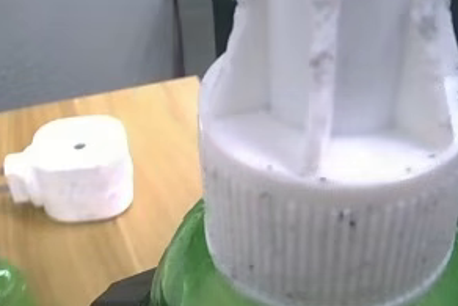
lens-to-mosquito repellent heater distance = 358 mm
the mosquito repellent heater measured width = 76 mm
